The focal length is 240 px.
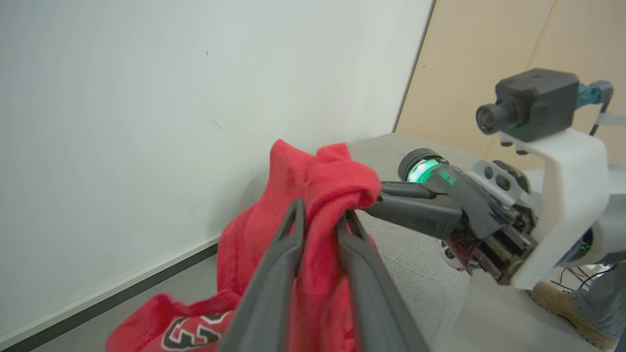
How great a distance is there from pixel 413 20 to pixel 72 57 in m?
1.563

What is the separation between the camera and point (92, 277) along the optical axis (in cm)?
50.2

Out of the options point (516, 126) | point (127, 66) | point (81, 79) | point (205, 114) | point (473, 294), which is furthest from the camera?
point (473, 294)

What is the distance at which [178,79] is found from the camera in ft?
1.645

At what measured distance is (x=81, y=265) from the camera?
477mm

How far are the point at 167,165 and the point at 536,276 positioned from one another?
0.638 m

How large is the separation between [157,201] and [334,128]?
775mm

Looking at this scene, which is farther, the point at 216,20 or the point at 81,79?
the point at 216,20

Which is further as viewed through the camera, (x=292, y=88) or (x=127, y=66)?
(x=292, y=88)

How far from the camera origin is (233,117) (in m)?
0.645

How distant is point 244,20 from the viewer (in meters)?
0.568

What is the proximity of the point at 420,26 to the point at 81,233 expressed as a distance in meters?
1.886

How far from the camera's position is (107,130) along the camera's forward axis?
0.434 metres

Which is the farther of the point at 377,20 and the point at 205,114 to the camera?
the point at 377,20

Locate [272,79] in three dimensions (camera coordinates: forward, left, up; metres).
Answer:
(0.702, 0.122, 0.318)

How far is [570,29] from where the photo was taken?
0.971 metres

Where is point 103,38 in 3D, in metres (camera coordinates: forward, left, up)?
(0.381, 0.355, 0.251)

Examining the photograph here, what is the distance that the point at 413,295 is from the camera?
426 millimetres

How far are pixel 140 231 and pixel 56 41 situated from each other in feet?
1.301

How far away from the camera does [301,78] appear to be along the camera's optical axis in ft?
2.615

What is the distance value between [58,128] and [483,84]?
1.776 meters

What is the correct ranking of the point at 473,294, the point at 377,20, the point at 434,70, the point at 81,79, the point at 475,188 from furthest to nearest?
the point at 434,70 > the point at 377,20 > the point at 473,294 > the point at 81,79 > the point at 475,188

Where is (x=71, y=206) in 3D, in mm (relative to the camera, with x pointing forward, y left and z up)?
(430, 457, -37)
